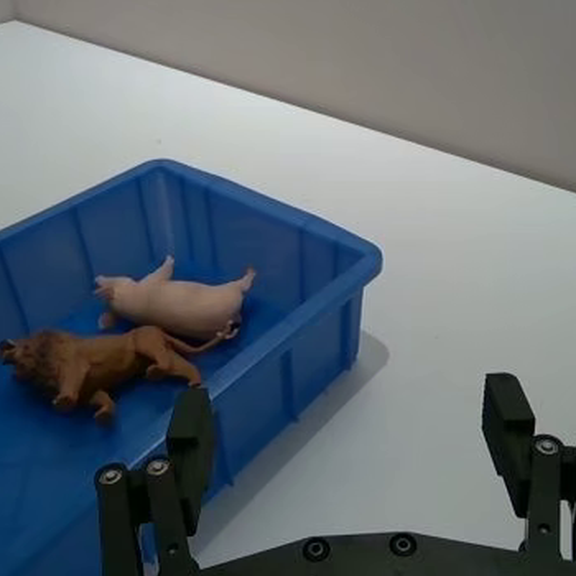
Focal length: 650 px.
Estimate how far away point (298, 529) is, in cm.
28.6
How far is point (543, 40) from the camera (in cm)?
50.0
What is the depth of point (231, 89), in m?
0.69
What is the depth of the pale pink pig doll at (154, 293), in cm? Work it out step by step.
Actual size ≈ 8.3 cm
Edges: (98, 287), (240, 303)
Apparent size = √((240 − 98)² + (303 − 287)²) = 143 px
Distance = focal length × actual size ÷ apparent size = 650 × 8.3 ÷ 143 = 37.7 cm
